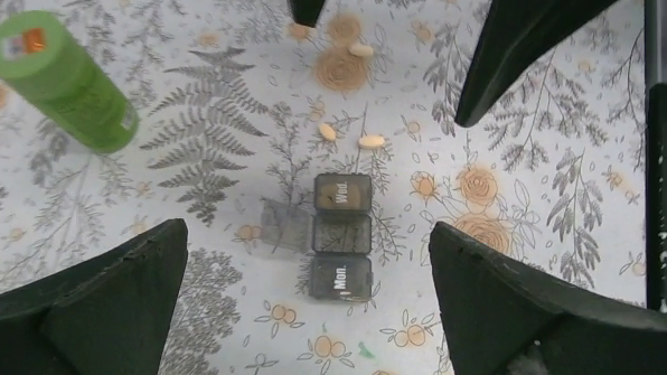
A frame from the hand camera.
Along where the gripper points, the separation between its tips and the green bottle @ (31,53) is 14 centimeters.
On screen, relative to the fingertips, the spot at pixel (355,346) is lower.
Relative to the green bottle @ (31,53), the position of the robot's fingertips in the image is lower.
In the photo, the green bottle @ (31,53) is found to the left of the gripper.
